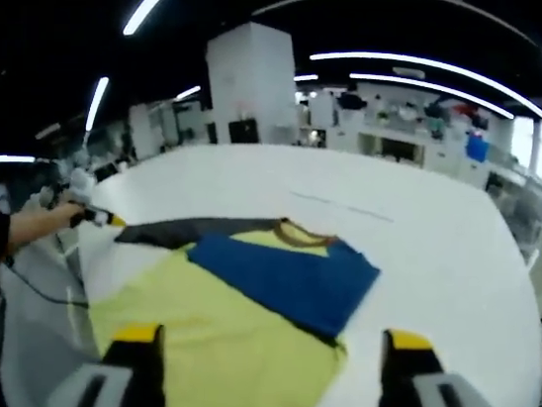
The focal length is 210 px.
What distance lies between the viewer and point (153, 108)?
15.964 feet

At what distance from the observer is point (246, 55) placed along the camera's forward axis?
242.5cm

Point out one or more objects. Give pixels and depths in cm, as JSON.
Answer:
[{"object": "yellow garment", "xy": [221, 362], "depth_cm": 18.1}]

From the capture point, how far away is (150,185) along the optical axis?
33.94 inches

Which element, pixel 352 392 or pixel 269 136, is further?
pixel 269 136

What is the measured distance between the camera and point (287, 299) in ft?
0.858

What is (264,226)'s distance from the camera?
0.444m

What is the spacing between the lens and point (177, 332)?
219 mm

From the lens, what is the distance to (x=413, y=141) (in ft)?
6.242

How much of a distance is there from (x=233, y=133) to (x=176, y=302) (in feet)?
9.265

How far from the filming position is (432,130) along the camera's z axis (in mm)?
4085

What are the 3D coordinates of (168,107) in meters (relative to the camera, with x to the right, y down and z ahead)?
(-2.954, -2.937, 5.157)

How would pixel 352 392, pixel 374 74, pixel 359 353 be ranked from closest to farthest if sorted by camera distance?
pixel 352 392 < pixel 359 353 < pixel 374 74

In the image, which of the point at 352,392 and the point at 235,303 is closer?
the point at 352,392

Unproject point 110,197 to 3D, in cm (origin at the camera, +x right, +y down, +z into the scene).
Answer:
(-81.1, -6.3, 82.9)

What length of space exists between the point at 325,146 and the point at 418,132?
2118 mm

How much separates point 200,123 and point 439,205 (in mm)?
5809

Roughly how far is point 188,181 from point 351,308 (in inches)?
30.45
